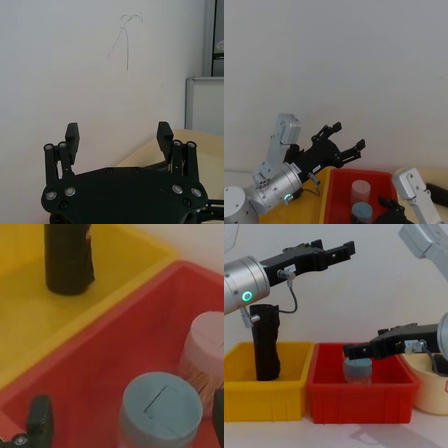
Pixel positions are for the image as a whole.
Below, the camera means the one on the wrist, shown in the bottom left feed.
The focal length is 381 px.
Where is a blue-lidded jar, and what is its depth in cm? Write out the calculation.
Location: (161, 411)
Edge pixels: (119, 416), (195, 435)
Size in pixels = √((195 − 119)² + (435 − 416)²) = 78 px
Actual size ≈ 4.6 cm
Depth = focal length × actual size / size in pixels = 381 × 4.6 / 78 = 22.5 cm
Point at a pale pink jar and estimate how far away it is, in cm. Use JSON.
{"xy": [219, 345], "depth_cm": 27.1}
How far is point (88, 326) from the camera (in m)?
0.29
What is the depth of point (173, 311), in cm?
39.0
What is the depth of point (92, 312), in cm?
30.4
